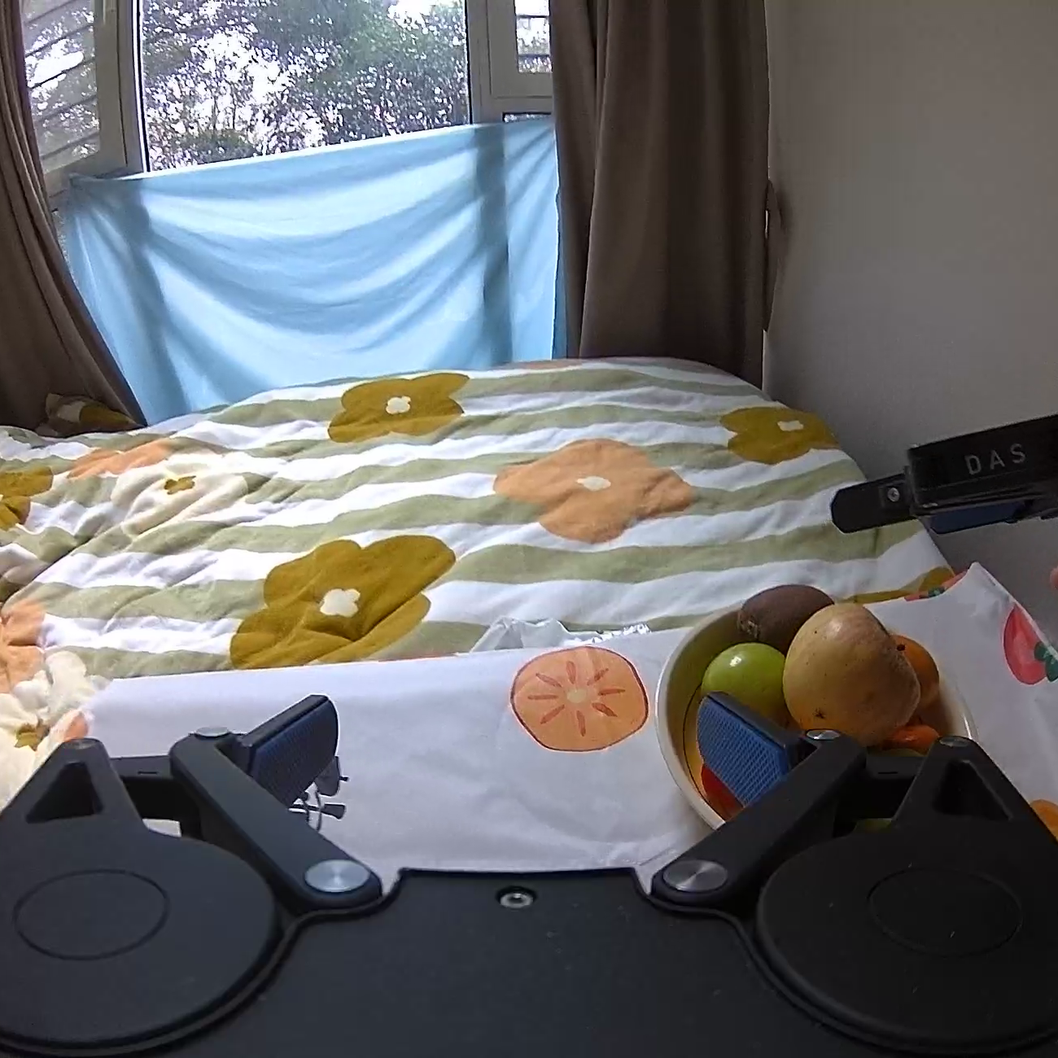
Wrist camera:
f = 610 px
Looking at the orange located at [578, 699], how wide is it? Tell me briefly. Answer: The orange located at [578, 699]: about 3.2 inches.
From where the camera stands, is the green fruit located at [750, 670] or the orange located at [578, 699] closer? Tell me briefly. Answer: the green fruit
Checking: how far is the kiwi from my camera right now? Tell me briefly. Answer: It's about 13.9 inches away.
